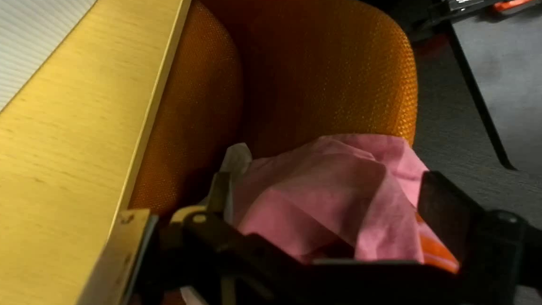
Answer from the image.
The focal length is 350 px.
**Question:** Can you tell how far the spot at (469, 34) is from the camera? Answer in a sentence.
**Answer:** Seen from the camera, the spot at (469, 34) lies at a depth of 380mm.

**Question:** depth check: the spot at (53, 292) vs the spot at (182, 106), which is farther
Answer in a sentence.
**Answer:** Between the spot at (53, 292) and the spot at (182, 106), the greater distance from the camera belongs to the spot at (182, 106).

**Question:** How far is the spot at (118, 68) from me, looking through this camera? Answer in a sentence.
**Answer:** The z-distance from the camera to the spot at (118, 68) is 352mm.

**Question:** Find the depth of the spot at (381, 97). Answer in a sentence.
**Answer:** In this image, the depth of the spot at (381, 97) is roughly 340mm.

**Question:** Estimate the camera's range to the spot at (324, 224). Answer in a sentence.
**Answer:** The depth of the spot at (324, 224) is 213mm.

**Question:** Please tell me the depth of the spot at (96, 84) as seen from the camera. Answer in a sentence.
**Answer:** The spot at (96, 84) is at a depth of 351mm.

